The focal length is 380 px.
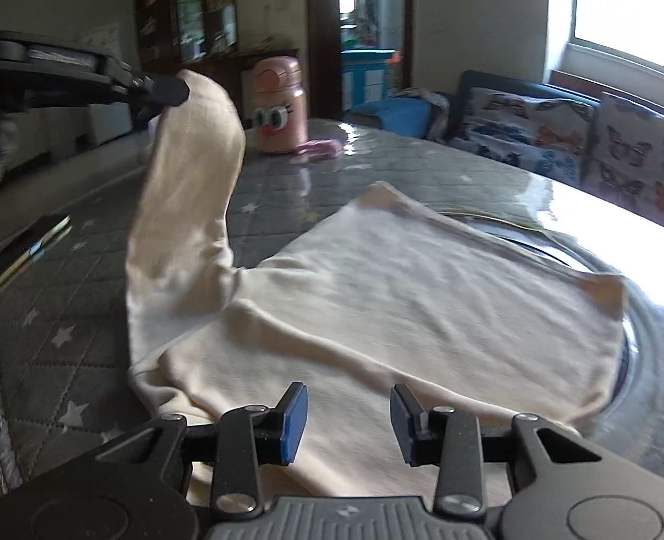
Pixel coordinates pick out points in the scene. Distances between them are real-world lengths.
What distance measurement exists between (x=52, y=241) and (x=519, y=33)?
2117mm

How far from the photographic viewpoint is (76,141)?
372.5cm

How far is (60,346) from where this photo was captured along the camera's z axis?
25.1 centimetres

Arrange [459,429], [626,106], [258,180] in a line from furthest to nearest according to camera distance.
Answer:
[626,106], [258,180], [459,429]

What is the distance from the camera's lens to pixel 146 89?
19.2 centimetres

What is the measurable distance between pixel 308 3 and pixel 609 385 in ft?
9.629

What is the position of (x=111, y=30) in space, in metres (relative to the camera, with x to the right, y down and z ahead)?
(-2.726, -3.005, 3.409)

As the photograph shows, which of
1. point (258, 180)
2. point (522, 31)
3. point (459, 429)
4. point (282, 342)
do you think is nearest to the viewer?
point (459, 429)

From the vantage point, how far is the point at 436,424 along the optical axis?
0.088 metres

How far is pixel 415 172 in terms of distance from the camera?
505mm

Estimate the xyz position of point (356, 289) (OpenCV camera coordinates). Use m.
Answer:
(0.019, 0.015, 0.298)

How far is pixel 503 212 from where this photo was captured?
1.345ft

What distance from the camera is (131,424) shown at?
197 millimetres

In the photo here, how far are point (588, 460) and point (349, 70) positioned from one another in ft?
11.743

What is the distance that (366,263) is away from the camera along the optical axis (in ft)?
1.075

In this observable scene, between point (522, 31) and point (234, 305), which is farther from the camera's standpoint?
point (522, 31)

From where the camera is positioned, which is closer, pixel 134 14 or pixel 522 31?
pixel 522 31

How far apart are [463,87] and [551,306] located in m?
1.853

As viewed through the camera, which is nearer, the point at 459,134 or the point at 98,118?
the point at 459,134

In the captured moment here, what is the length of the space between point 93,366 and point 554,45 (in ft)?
7.761

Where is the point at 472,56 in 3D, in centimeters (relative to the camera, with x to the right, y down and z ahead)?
(75.2, -119.9, 176.5)

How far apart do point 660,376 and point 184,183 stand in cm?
37.9

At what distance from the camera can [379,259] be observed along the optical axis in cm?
33.1
